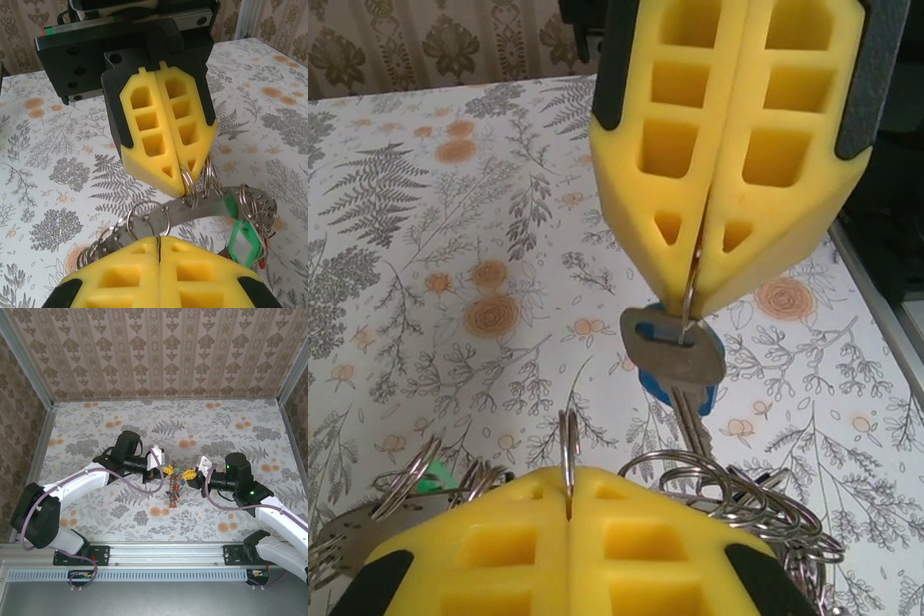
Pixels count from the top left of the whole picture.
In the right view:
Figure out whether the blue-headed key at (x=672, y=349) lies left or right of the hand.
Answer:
right
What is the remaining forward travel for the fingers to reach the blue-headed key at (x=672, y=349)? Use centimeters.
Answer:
2.2
